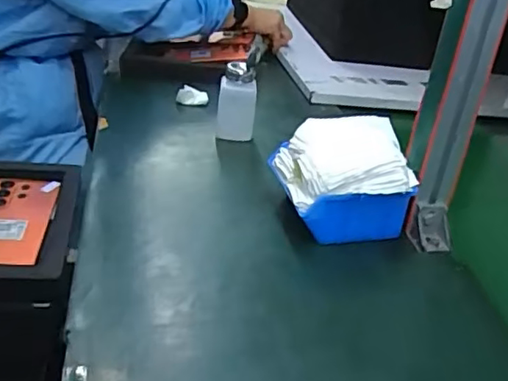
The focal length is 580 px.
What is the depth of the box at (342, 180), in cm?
64.0
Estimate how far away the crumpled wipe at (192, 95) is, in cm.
91.2
